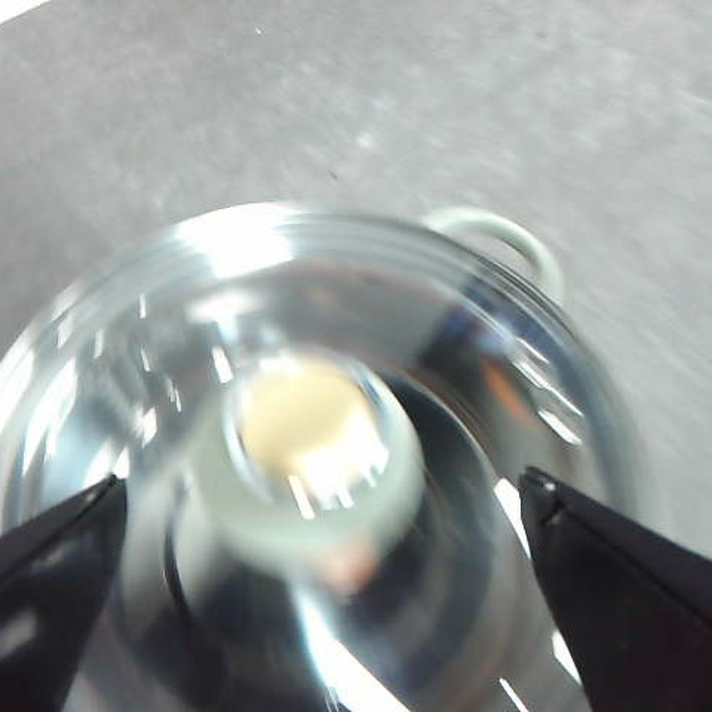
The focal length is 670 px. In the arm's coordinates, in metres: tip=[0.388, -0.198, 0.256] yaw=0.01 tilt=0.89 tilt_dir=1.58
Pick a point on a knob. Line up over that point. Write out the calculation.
Knob: pixel (315, 448)
Spot straight below the gripper: (325, 577)
Error right in the picture ≈ -0.003 m
Error up in the picture ≈ 0.027 m
Picture right, in the arm's axes = (cos(yaw), sin(yaw)) = (cos(0.01), sin(0.01)) = (1.000, 0.010)
Picture up, in the arm's axes = (-sin(yaw), cos(yaw)) = (-0.010, 1.000)
Move = error right × picture right + error up × picture up = -0.003 × (1.000, 0.010) + 0.027 × (-0.010, 1.000) = (-0.003, 0.027) m
Target = tip + move = (0.388, -0.198) + (-0.003, 0.027) = (0.385, -0.171) m
Distance to move = √((-0.003)² + 0.027²) = 0.027 m
Lined up already (within 0.02 m)? 0.027 ≥ 0.02, so no
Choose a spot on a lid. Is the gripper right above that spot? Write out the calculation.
Lid: pixel (284, 459)
Spot straight below the gripper: (325, 577)
Error right in the picture ≈ -0.011 m
Error up in the picture ≈ 0.024 m
Picture right, in the arm's axes = (cos(yaw), sin(yaw)) = (cos(0.01), sin(0.01)) = (1.000, 0.010)
Picture up, in the arm's axes = (-sin(yaw), cos(yaw)) = (-0.010, 1.000)
Move = error right × picture right + error up × picture up = -0.011 × (1.000, 0.010) + 0.024 × (-0.010, 1.000) = (-0.011, 0.024) m
Target = tip + move = (0.388, -0.198) + (-0.011, 0.024) = (0.377, -0.174) m
Distance to move = √((-0.011)² + 0.024²) = 0.026 m
Lined up (within 0.02 m)? 0.026 ≥ 0.02, so no
